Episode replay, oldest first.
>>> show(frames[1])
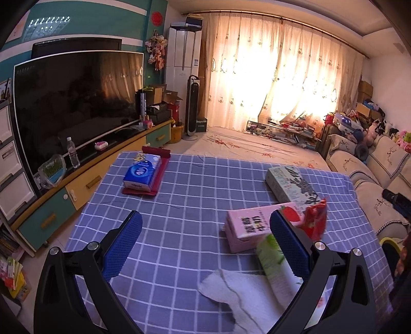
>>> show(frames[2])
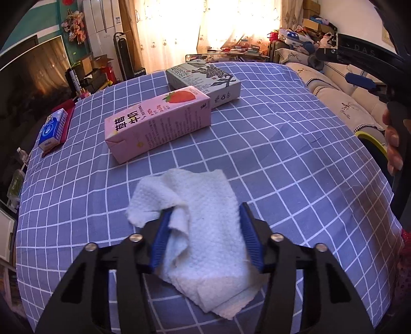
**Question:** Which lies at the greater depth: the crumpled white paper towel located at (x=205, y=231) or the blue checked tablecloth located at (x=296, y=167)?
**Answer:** blue checked tablecloth

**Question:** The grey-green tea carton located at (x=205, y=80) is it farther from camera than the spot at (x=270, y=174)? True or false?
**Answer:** True.

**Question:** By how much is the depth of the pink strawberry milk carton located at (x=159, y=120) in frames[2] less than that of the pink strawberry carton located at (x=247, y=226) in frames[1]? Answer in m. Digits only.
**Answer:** 0.035

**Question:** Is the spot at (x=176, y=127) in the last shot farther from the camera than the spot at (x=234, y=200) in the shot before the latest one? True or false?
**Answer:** False.

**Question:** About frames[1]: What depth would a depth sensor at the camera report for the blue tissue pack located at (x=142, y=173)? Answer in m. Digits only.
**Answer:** 0.274

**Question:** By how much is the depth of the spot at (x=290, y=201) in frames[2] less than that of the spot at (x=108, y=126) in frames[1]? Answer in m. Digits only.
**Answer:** 1.270

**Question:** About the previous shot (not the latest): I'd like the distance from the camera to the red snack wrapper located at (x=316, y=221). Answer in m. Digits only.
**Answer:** 0.186

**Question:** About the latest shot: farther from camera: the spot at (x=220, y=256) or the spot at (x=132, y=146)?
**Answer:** spot at (x=132, y=146)

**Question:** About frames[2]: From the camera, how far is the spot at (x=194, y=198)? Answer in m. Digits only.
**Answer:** 0.117

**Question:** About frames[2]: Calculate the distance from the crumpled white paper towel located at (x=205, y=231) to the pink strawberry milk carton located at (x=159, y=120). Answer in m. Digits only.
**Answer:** 0.116

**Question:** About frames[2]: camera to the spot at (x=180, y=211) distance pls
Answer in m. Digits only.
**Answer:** 0.103

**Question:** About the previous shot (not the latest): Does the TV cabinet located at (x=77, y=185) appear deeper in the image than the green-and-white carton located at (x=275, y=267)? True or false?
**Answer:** True.

